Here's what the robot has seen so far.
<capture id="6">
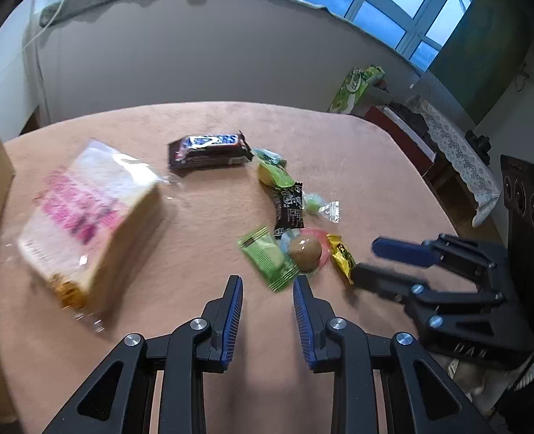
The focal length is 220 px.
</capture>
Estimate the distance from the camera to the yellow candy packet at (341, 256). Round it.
7 inches
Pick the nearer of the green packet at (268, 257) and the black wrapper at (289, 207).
The green packet
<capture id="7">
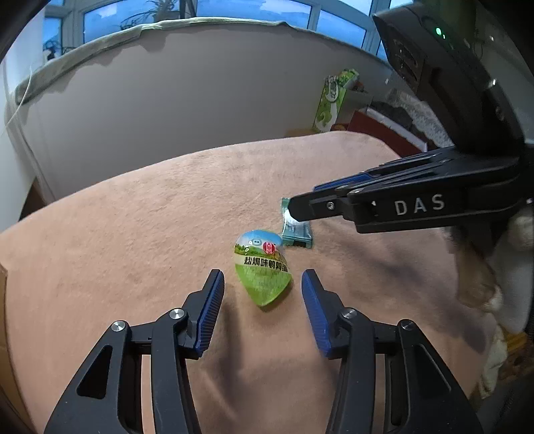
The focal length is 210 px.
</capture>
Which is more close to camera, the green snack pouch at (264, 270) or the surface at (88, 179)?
The green snack pouch at (264, 270)
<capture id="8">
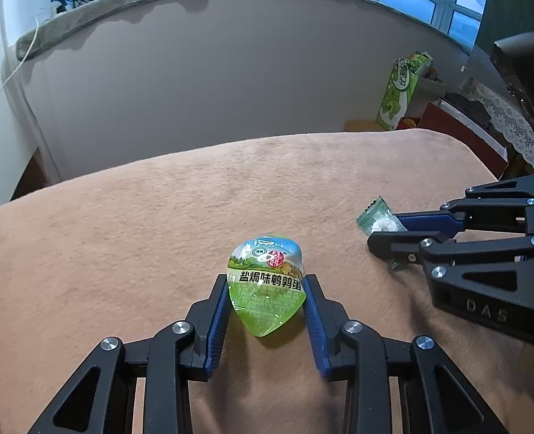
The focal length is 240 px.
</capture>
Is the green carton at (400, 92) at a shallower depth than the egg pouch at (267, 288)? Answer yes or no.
No
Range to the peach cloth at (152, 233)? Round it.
6 inches
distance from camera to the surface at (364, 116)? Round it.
30 inches
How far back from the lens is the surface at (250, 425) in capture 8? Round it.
3 inches
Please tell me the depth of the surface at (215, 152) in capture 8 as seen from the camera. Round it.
8 inches
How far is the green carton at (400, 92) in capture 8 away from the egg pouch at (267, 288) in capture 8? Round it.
32 inches
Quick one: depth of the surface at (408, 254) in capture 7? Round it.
7 inches
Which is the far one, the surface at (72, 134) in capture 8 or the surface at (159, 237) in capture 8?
The surface at (72, 134) in capture 8
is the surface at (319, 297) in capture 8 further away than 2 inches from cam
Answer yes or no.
Yes
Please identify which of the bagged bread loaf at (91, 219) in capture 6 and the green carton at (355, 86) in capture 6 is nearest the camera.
The bagged bread loaf
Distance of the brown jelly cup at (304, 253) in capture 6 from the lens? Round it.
6 inches
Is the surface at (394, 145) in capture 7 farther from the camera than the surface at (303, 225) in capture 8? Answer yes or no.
Yes
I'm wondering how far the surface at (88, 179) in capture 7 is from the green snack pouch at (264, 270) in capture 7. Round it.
28 inches
